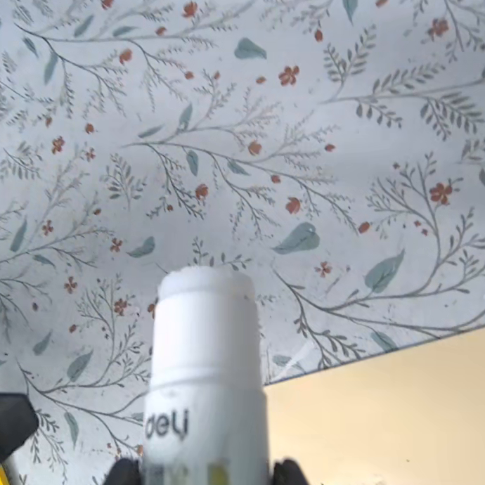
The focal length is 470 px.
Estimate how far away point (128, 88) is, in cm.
44.6
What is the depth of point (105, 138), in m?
0.443
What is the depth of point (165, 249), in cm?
38.3
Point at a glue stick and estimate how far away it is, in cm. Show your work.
Location: (205, 389)
Edge pixels: (142, 457), (268, 457)
Apparent size = 268 - 142 = 126 px
Physical size ≈ 2.3 cm
Depth = focal length × physical size / apparent size = 470 × 2.3 / 126 = 8.6 cm
